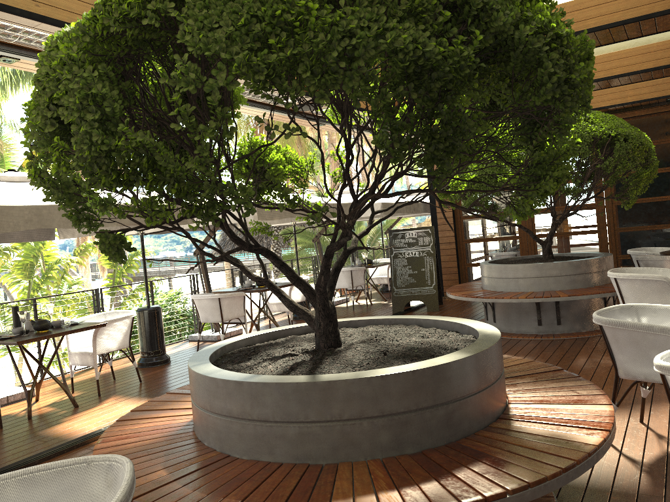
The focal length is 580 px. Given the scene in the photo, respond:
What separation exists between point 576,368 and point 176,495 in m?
4.19

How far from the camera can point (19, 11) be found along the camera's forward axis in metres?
3.62

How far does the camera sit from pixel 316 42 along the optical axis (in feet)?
5.40

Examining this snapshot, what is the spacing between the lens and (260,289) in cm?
800

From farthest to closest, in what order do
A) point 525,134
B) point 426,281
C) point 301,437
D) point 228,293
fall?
point 426,281 > point 228,293 > point 525,134 > point 301,437

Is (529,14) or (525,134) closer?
(529,14)

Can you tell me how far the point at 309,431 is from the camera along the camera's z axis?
2298 millimetres

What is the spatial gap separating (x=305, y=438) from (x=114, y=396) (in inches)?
164

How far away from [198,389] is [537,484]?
1484mm

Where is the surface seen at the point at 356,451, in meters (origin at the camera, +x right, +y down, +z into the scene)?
(0.08, 0.83, 2.28)

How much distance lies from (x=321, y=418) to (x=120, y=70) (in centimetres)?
148

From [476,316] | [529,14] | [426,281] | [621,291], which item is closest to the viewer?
[529,14]

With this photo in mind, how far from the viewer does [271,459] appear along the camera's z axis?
2.35 meters

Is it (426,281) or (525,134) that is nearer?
(525,134)

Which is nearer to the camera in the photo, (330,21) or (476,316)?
(330,21)

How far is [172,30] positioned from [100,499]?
1.56 m

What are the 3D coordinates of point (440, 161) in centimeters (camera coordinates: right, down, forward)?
(34, -25, 184)

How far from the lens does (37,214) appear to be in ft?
14.9

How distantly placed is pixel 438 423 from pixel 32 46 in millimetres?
3691

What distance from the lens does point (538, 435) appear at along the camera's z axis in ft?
7.76

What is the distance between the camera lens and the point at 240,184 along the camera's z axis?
1804mm

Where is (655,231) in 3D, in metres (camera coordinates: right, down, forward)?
(5.15, -0.13, 9.33)

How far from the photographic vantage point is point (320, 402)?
7.50 feet
